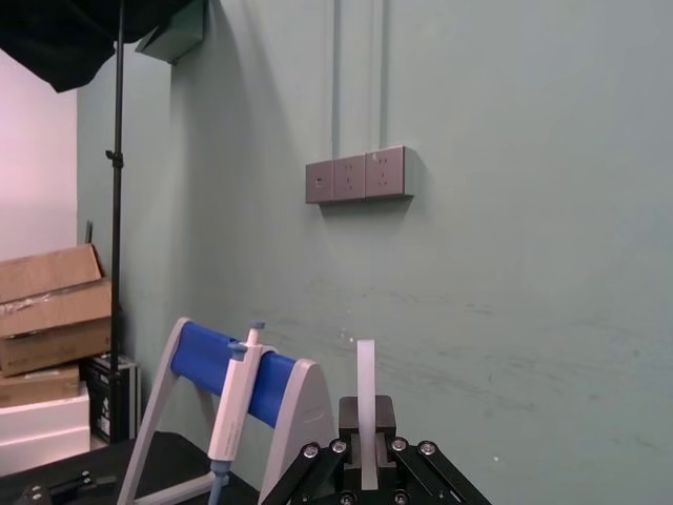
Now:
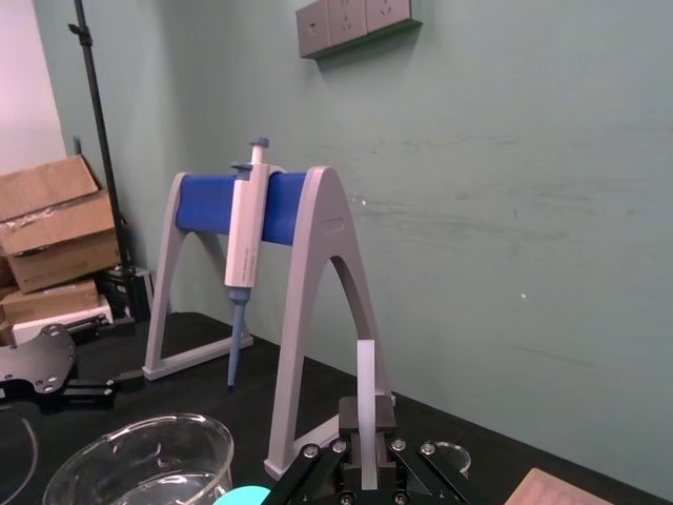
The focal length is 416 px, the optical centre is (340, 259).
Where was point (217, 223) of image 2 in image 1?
[210, 380]
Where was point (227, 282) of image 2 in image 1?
[211, 455]
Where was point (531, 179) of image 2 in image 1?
[504, 349]
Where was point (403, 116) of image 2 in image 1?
[392, 269]
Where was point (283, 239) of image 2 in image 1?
[266, 418]
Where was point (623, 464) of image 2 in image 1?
out of view
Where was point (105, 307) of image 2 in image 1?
[84, 397]
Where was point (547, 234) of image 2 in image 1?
[518, 402]
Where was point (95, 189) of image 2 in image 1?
[98, 277]
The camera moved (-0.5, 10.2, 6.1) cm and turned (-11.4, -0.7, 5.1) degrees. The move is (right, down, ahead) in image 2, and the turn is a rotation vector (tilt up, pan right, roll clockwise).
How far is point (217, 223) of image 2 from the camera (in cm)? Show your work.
Match in image 1: (210, 380)
Lens distortion: small
Corrected for the turn = (210, 380) rotated by (11.4, 0.7, -5.1) degrees = (228, 304)
Parallax in y = 304 - 223 = 81 px
Pixels from centre = 304 - 259 = 45 px
Depth = (focal length * move down - pixels from centre * move ahead) / parallax = (416 * 10.2 - 45 * 6.1) / 81 = (4243.2 - 274.5) / 81 = 3968.7 / 81 = 49.0 cm
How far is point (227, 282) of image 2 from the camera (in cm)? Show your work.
Match in image 1: (211, 455)
Lens distortion: small
Corrected for the turn = (211, 455) rotated by (11.4, 0.7, -5.1) degrees = (239, 370)
Parallax in y = 370 - 282 = 88 px
Pixels from centre = 370 - 259 = 111 px
Depth = (focal length * move down - pixels from centre * move ahead) / parallax = (416 * 10.2 - 111 * 6.1) / 88 = (4243.2 - 677.1) / 88 = 3566.1 / 88 = 40.5 cm
